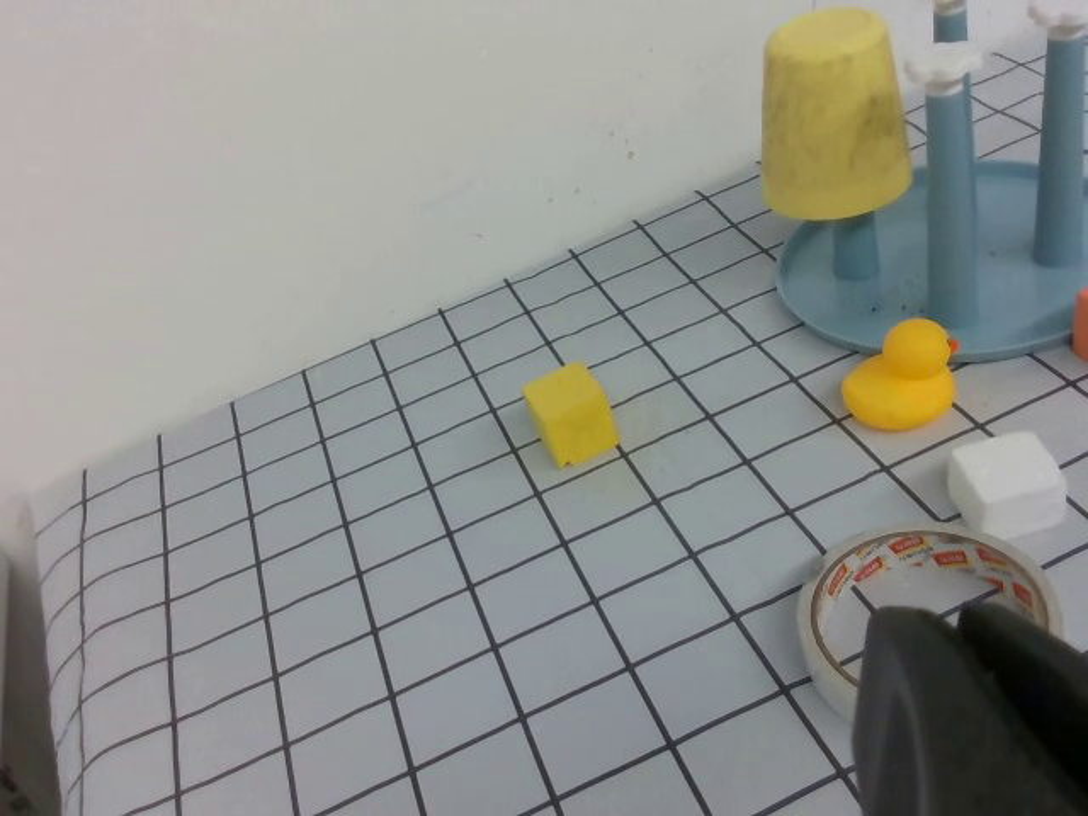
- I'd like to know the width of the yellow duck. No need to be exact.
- Approx. 4 centimetres
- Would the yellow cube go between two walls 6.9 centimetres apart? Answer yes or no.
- Yes
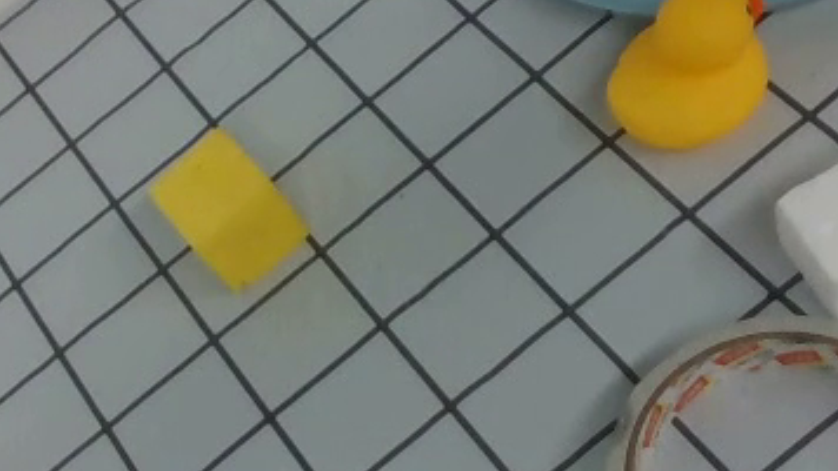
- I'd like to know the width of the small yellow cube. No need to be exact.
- Approx. 3 centimetres
